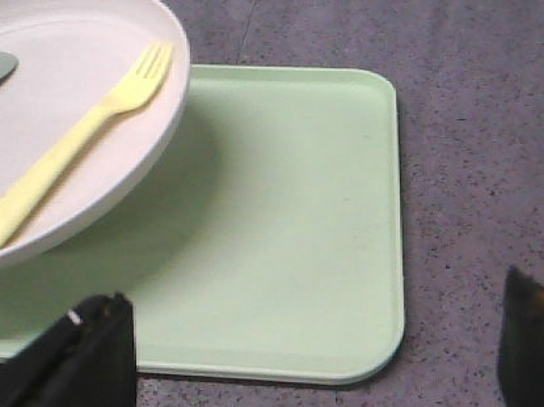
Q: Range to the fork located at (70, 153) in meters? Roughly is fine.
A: approximately 0.38 metres
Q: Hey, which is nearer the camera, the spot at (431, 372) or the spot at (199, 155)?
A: the spot at (431, 372)
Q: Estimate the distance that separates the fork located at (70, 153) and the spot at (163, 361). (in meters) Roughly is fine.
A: approximately 0.14 metres
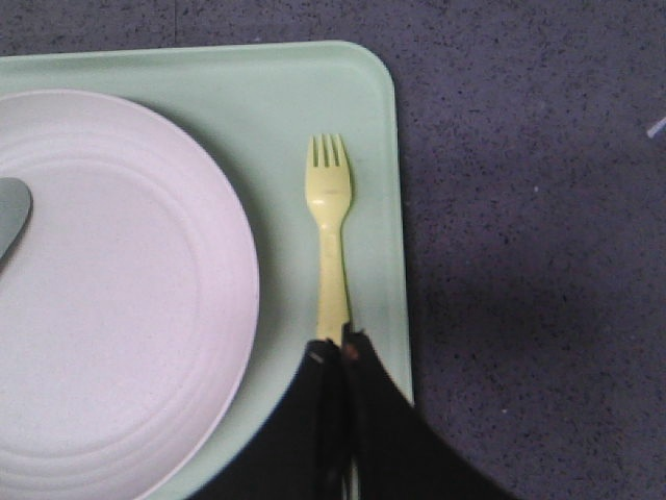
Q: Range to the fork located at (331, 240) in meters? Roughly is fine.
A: approximately 0.29 metres
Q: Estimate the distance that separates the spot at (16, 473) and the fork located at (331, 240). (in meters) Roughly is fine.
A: approximately 0.21 metres
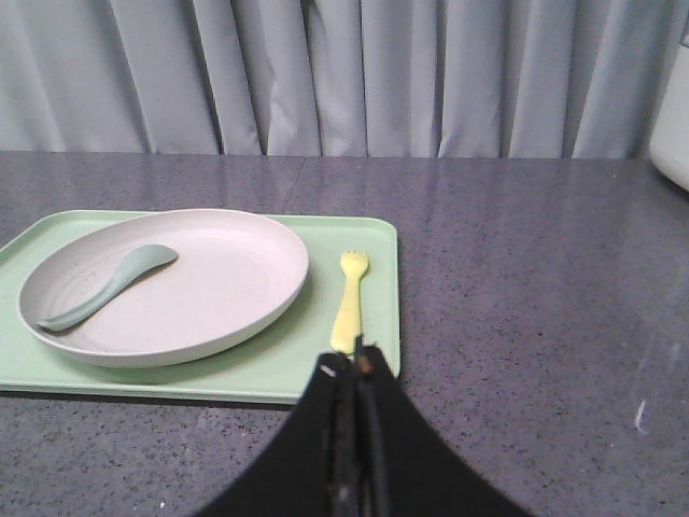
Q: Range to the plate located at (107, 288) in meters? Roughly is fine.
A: approximately 0.46 metres
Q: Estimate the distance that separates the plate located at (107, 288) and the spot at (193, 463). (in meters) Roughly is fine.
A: approximately 0.21 metres
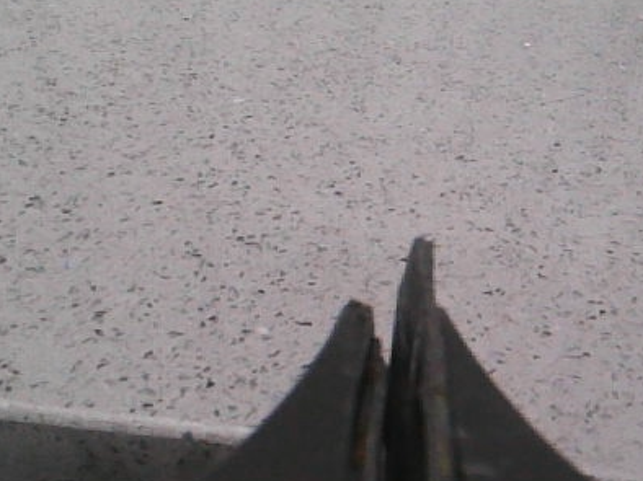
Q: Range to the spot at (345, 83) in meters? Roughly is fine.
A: approximately 0.32 metres
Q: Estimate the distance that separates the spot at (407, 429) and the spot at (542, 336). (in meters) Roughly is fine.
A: approximately 0.11 metres
